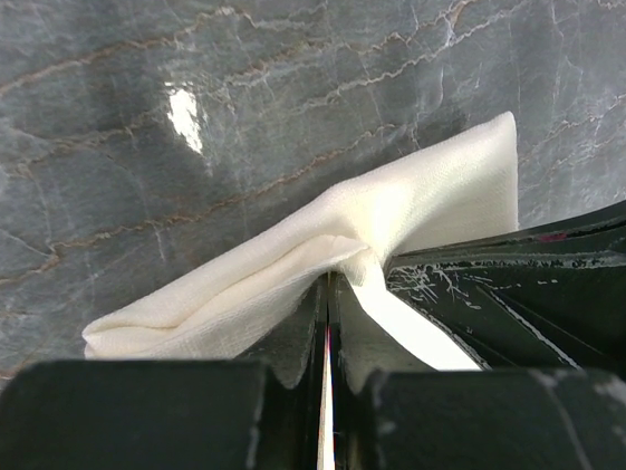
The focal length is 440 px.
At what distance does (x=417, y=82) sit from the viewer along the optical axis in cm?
14.4

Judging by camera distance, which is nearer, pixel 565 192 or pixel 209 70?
pixel 209 70

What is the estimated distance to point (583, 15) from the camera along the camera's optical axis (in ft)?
0.559

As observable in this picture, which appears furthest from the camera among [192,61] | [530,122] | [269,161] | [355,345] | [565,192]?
[565,192]

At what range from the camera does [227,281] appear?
0.434 feet

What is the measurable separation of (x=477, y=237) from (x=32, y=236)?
14.8cm

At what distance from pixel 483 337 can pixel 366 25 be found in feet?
0.347

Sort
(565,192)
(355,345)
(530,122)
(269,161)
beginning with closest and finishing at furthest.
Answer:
(355,345)
(269,161)
(530,122)
(565,192)

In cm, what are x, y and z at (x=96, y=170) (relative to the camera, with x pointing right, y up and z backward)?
(-5.3, 1.6, -10.8)

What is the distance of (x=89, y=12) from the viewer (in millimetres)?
95

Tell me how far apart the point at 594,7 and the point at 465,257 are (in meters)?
0.124

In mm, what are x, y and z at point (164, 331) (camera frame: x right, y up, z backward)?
(-43, -28, -128)

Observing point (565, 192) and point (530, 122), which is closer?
point (530, 122)

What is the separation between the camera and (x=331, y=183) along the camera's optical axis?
0.472 feet

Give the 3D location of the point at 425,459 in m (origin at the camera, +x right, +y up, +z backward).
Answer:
(0.008, -0.016, -0.030)

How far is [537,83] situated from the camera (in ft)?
0.567

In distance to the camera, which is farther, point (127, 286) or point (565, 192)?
point (565, 192)

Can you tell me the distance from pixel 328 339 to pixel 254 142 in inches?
2.41

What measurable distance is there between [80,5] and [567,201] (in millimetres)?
223

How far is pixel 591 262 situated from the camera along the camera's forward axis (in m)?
0.112

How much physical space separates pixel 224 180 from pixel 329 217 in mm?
35

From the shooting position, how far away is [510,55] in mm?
160

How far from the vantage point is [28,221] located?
0.106m
